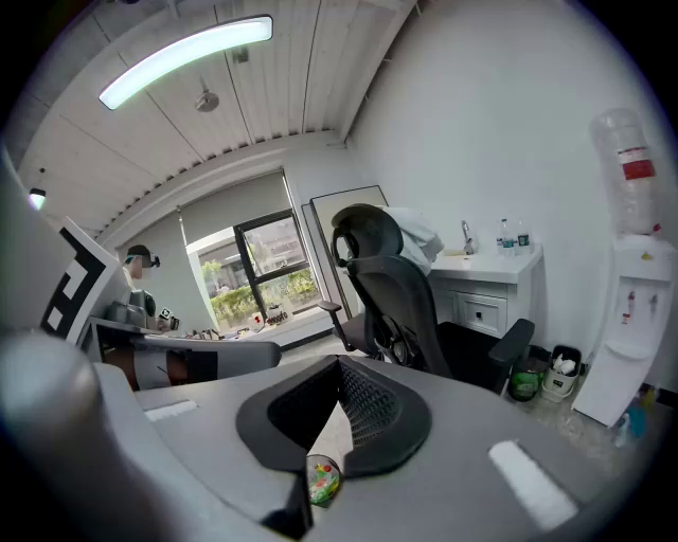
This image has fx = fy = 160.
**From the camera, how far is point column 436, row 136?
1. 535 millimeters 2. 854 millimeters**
2. 854 millimeters

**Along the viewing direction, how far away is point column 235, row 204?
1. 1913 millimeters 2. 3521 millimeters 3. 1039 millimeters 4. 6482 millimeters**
1. 1913 millimeters

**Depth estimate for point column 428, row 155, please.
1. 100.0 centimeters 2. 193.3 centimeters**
1. 100.0 centimeters

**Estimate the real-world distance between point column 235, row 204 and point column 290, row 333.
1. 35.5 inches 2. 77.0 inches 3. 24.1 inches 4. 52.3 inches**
2. 77.0 inches

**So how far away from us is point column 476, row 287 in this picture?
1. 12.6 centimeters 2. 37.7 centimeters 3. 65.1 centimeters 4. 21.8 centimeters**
3. 65.1 centimeters

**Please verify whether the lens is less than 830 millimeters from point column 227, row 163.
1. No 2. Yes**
1. No

